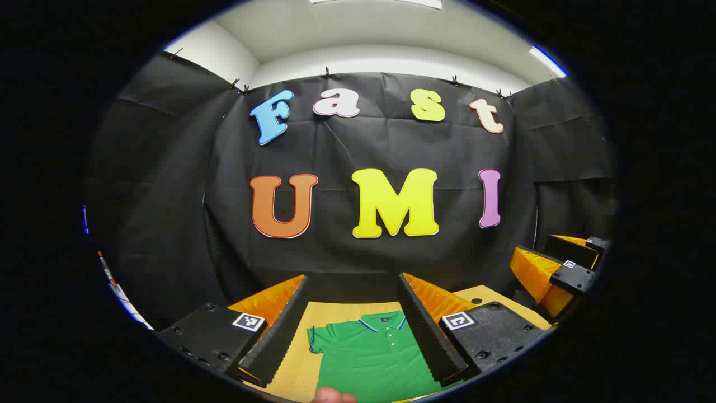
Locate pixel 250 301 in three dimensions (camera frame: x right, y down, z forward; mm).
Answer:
(-69, 71, 86)

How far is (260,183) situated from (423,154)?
699 mm

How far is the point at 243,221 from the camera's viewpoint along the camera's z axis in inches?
25.66

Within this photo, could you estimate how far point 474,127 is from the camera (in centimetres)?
69.0

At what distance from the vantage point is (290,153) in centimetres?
68.8

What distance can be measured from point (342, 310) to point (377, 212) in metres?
0.45

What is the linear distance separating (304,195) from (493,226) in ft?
2.76

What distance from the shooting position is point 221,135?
669 millimetres

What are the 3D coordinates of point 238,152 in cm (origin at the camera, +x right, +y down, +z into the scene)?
(-55.8, -28.3, 68.1)

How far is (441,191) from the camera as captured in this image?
2.173 ft

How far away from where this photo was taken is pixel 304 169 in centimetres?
68.3

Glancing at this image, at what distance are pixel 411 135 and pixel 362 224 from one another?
473mm

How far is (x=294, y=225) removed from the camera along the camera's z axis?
2.161 feet

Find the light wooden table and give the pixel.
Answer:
[290, 369]

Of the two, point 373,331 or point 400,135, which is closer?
point 373,331

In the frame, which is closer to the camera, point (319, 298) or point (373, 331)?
point (373, 331)

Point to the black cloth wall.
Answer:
(168,223)

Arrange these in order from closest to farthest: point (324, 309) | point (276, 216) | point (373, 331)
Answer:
point (373, 331), point (324, 309), point (276, 216)

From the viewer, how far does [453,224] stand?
64.8cm
